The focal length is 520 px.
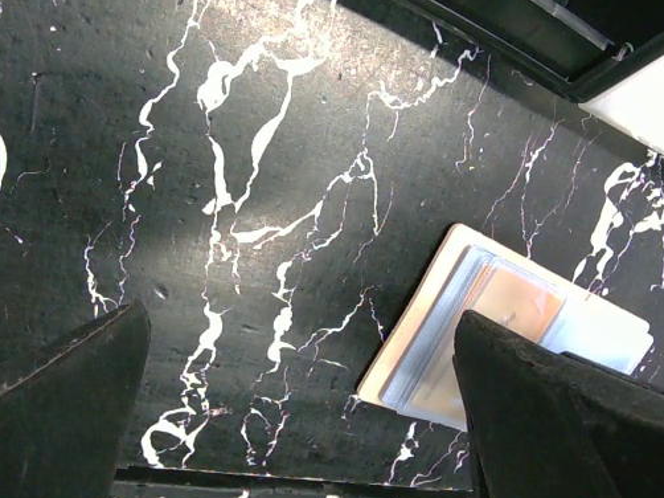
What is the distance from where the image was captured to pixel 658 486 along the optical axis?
0.065m

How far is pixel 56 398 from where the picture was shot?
9.3cm

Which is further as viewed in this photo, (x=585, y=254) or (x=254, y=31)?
(x=585, y=254)

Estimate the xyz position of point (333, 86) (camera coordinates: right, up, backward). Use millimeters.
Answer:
(1, 68, -220)

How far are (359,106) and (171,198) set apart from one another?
0.089 metres

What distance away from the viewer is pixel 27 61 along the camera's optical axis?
0.182 meters

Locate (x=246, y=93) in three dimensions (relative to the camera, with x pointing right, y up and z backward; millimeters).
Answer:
(-35, 63, -210)

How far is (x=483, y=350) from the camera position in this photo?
12.8 centimetres

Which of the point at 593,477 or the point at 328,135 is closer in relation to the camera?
the point at 593,477

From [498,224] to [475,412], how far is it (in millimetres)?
154

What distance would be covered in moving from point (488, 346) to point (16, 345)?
0.194m

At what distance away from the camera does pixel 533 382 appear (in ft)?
0.326

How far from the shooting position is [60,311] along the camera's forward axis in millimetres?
214

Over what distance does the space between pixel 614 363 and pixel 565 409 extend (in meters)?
0.247

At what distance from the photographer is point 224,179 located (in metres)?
0.218

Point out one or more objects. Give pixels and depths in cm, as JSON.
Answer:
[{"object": "card holder", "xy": [500, 293], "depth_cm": 26.9}]

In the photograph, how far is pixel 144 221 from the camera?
21.3 cm

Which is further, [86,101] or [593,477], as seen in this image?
[86,101]
